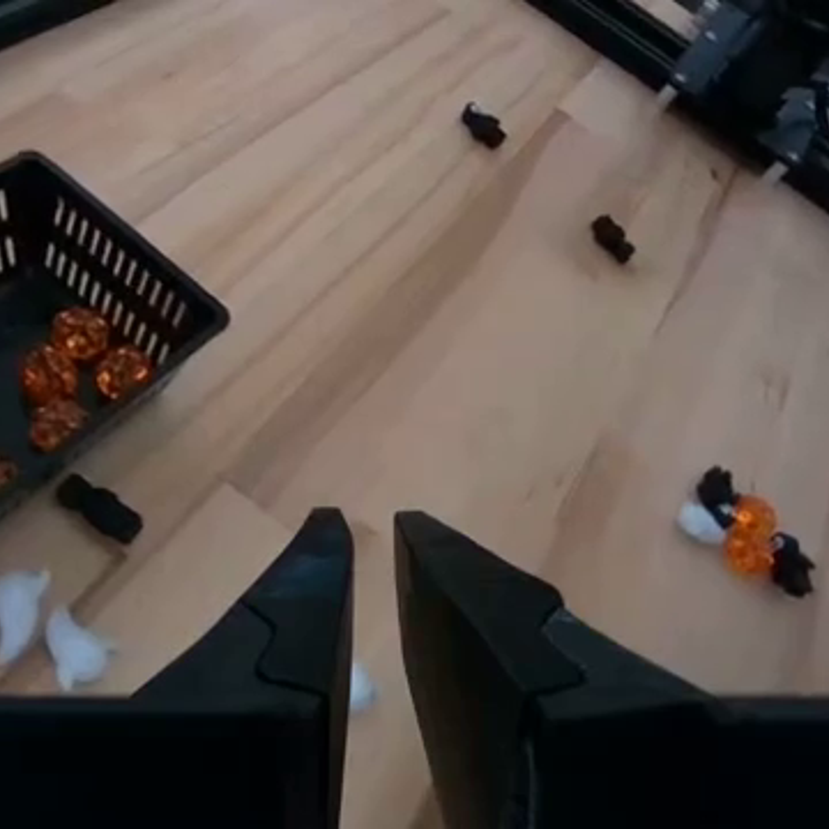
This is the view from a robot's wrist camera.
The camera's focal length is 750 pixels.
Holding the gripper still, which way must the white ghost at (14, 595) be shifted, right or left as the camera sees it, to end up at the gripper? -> right
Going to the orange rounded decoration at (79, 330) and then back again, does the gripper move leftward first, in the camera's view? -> yes
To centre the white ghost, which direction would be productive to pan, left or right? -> left
